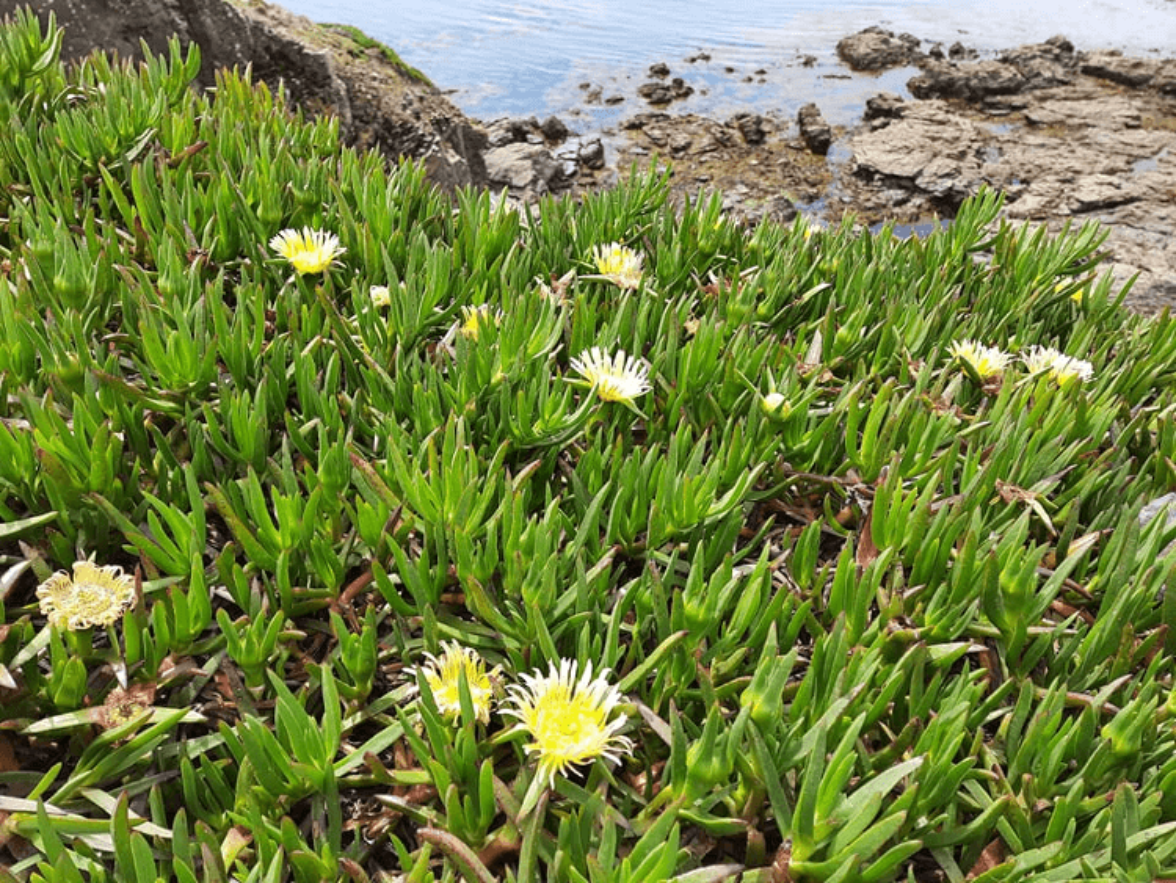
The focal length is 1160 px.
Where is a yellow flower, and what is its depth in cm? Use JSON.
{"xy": [568, 717], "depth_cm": 79.4}
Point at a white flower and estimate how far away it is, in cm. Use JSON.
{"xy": [87, 596], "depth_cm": 81.0}
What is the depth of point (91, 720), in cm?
79.8
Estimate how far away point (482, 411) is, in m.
0.911
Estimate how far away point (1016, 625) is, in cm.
83.8
